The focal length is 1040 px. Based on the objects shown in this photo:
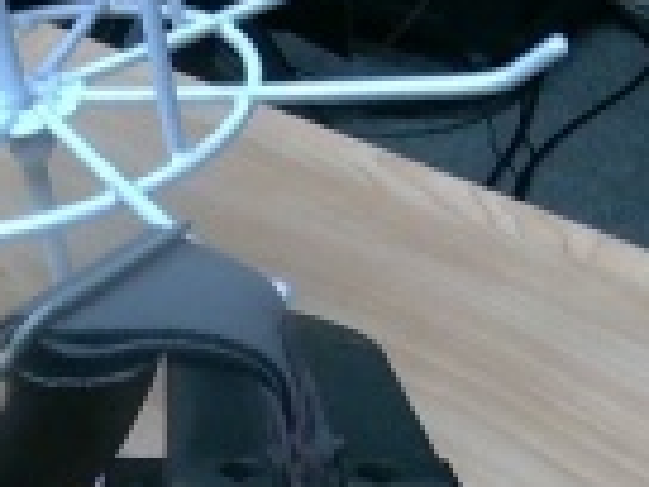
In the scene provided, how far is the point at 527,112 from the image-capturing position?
176.7 cm

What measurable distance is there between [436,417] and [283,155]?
205 millimetres

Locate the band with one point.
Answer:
(164, 327)

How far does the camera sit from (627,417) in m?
0.42

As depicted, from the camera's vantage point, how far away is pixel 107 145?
0.59 m

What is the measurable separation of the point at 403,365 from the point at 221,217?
13.8 cm

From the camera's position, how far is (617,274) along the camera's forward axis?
48.8 centimetres

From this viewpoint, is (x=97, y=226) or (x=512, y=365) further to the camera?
(x=97, y=226)

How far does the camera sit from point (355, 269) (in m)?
0.49

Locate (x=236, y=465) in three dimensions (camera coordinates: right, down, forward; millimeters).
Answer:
(-7, 18, 84)

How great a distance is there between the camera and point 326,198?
1.776 feet

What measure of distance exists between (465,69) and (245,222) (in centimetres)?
133.2

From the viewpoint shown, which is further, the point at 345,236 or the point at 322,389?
the point at 345,236

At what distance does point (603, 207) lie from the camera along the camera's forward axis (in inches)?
61.57

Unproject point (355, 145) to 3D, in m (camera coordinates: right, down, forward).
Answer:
(0.014, -0.052, 0.581)

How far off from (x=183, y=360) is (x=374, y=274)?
38.4 cm

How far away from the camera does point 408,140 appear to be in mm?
1714
